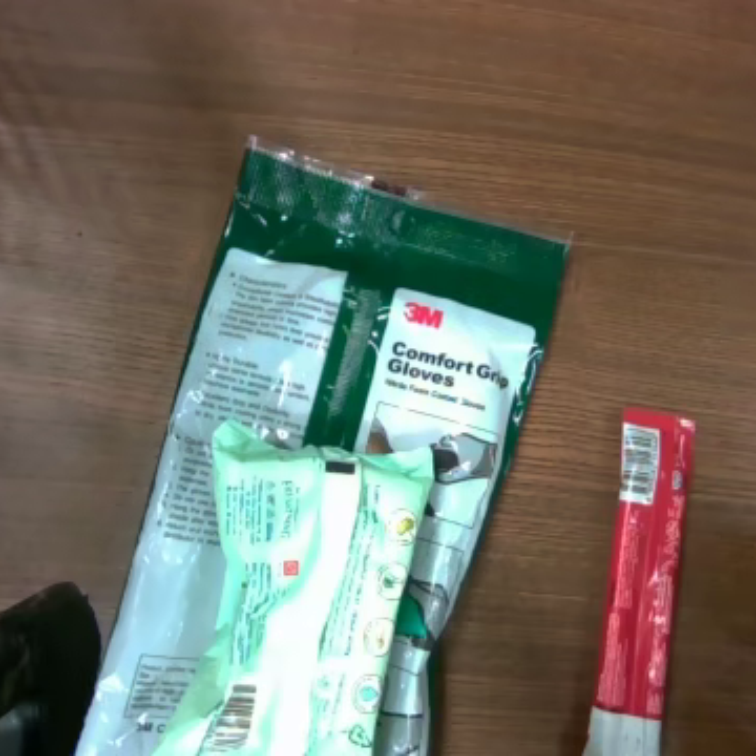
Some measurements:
> Does the glove packet located at (358, 421) lie closer than 40 centimeters to the tips of the claw? (yes/no)
Yes
